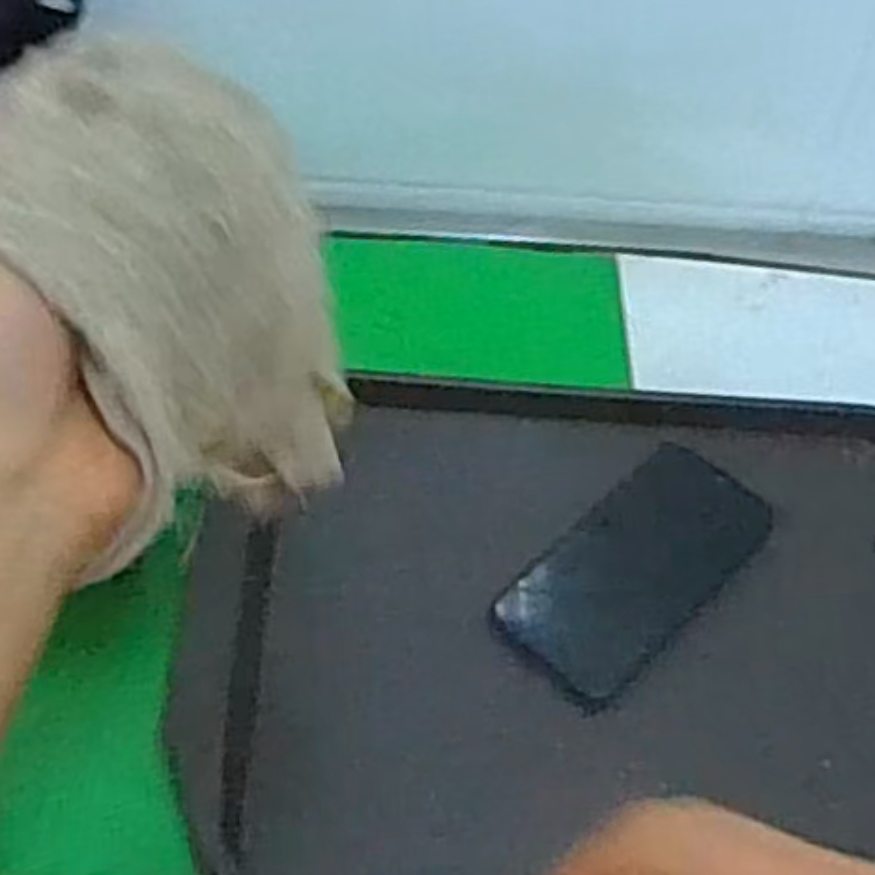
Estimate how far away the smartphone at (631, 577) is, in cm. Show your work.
Edge pixels: (732, 476), (539, 669)
Actual span across the line of sight ~ 14.5 cm
Apparent span = sqrt((732 - 539)**2 + (669 - 476)**2) = 273 px
Focal length ~ 1180 px
Distance from the camera = focal length * actual span / apparent span = 1180 * 14.5 / 273 = 62.7 cm
